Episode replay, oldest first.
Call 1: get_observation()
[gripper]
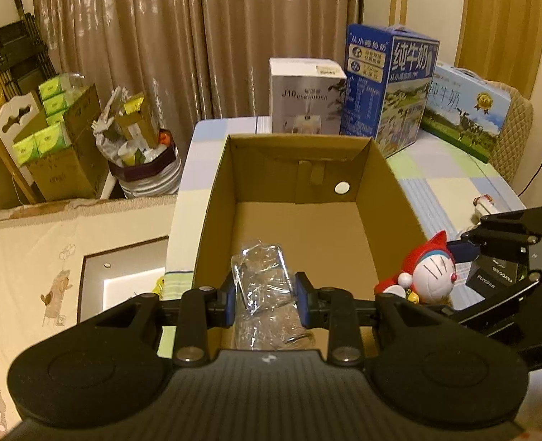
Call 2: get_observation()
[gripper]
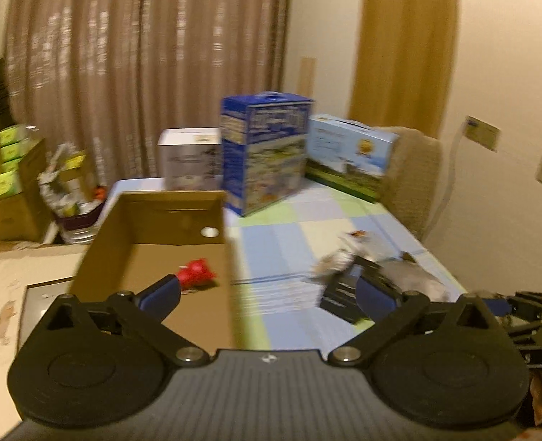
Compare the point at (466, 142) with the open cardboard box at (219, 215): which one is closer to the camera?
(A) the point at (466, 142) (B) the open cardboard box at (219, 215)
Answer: B
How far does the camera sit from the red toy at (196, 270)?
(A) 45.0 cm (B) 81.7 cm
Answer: A
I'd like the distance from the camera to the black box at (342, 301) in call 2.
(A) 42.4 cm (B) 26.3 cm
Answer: A
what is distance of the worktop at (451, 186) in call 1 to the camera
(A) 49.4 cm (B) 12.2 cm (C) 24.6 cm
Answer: A
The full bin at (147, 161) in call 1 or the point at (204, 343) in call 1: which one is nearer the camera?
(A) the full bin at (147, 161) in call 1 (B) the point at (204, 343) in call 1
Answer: B
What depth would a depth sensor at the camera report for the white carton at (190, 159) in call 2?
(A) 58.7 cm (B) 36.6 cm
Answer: A
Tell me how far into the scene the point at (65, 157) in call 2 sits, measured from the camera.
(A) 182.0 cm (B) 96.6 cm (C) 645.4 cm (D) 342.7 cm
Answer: B
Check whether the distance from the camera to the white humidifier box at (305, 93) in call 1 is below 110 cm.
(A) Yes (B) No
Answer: A
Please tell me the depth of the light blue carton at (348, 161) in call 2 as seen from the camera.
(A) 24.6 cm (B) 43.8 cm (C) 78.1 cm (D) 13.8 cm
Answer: C
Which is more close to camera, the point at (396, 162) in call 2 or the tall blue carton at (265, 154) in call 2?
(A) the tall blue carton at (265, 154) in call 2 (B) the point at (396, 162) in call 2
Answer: A
